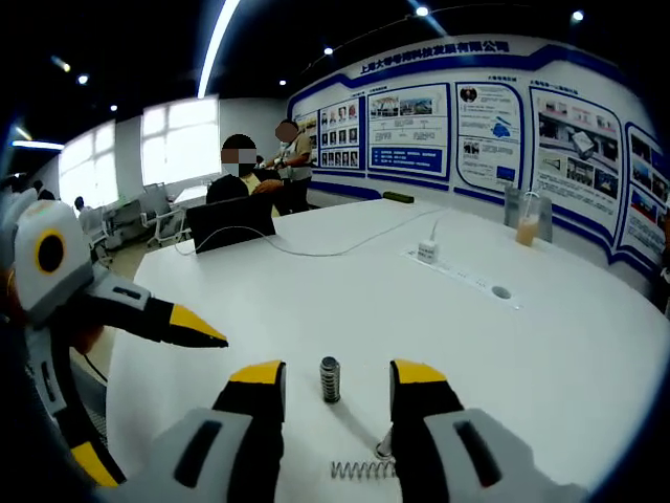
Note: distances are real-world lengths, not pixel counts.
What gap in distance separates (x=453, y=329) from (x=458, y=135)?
2143 millimetres

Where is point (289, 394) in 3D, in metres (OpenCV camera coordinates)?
(-0.047, 0.129, 0.177)

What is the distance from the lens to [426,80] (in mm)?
1611

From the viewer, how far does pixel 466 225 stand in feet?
2.207

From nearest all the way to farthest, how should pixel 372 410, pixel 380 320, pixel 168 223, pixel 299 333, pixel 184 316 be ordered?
pixel 184 316 < pixel 372 410 < pixel 299 333 < pixel 380 320 < pixel 168 223

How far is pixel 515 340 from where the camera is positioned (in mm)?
211

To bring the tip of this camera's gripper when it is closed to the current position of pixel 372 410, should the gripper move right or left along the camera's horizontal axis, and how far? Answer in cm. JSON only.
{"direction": "right", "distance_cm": 2.6}

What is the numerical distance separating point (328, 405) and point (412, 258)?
34.7 centimetres

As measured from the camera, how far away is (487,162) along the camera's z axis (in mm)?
1522

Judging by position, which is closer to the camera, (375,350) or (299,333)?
(375,350)

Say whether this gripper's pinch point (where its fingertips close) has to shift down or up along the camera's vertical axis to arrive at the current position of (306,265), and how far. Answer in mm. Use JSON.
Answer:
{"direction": "up", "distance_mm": 50}

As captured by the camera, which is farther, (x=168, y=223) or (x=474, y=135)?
(x=168, y=223)

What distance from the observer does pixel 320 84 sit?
2899mm

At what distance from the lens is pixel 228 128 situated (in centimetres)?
350.2

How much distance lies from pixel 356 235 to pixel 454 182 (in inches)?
73.04

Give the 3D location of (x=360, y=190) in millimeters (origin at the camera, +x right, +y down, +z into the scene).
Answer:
(313, -987, 3032)

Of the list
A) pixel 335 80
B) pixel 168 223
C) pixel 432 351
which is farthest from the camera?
pixel 335 80

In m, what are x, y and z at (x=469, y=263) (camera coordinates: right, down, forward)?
(0.282, 0.009, 0.416)

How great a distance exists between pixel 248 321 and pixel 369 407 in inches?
7.48

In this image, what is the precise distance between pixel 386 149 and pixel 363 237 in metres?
2.322

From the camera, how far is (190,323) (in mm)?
127

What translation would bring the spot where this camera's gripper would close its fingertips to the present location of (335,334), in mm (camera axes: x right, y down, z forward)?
(-8, 29, 130)

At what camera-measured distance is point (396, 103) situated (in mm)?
2034

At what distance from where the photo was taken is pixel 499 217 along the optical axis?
1.601 meters

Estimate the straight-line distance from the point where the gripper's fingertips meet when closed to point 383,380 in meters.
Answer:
0.098

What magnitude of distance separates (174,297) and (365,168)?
290.1 centimetres

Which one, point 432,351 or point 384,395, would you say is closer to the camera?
point 384,395
